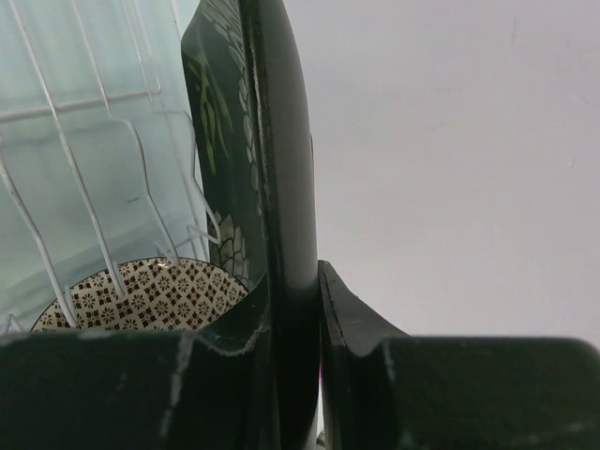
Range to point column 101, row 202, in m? Roughly 0.250 m from the viewpoint.
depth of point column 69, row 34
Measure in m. I'd say 0.226 m.
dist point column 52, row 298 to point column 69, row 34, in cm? Approximately 16.7 cm.
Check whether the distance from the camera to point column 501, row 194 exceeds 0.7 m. No
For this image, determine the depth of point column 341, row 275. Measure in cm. It's 40.6 cm away.
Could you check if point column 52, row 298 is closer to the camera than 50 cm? Yes
